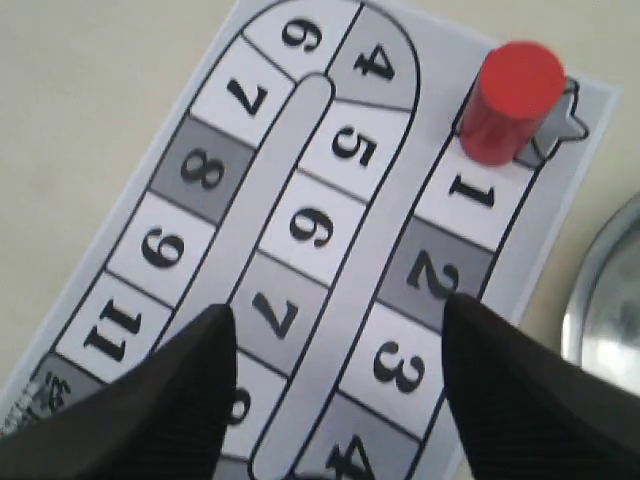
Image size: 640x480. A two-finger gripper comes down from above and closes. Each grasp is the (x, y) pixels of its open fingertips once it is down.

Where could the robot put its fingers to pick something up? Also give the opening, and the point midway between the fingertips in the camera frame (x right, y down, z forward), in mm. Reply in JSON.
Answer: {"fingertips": [[449, 86], [560, 138]], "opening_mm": 56, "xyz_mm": [87, -51, 234]}

